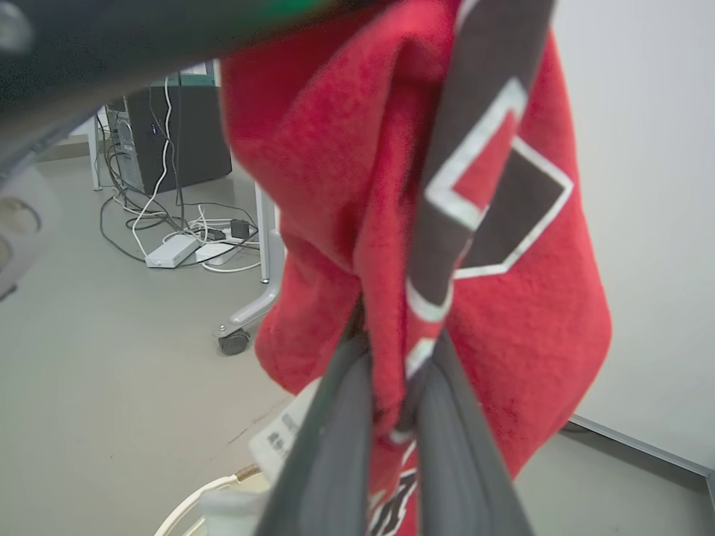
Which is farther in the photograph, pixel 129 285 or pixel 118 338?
pixel 129 285

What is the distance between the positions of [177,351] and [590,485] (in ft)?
2.882

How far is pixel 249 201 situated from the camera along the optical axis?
1.766m

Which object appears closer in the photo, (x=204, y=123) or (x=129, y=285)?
(x=129, y=285)

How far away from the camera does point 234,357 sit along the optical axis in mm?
852

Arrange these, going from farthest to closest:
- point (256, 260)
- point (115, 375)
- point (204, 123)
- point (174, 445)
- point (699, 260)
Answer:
point (204, 123) → point (256, 260) → point (115, 375) → point (174, 445) → point (699, 260)

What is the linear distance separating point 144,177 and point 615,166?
1690 mm

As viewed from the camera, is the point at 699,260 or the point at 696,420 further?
the point at 696,420

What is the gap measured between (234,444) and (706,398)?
2.529 ft

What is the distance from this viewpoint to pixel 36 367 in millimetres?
820

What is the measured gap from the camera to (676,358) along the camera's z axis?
0.488 meters

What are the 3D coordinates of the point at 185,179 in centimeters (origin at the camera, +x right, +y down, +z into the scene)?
(-81.8, -42.7, 182.2)

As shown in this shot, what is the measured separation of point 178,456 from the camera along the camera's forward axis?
0.643 metres

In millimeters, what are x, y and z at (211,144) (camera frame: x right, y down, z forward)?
(-733, -627, 1909)

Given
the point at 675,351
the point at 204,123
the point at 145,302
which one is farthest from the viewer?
the point at 204,123

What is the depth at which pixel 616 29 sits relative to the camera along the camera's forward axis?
39.8 cm

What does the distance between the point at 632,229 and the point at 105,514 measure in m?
0.868

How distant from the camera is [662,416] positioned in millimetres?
530

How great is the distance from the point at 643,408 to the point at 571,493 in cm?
18.7

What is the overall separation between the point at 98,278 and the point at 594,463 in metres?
1.335

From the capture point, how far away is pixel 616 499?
1.833 ft

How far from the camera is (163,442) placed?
0.666 meters

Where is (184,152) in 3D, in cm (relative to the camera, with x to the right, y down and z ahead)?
(-79.8, -53.9, 176.5)
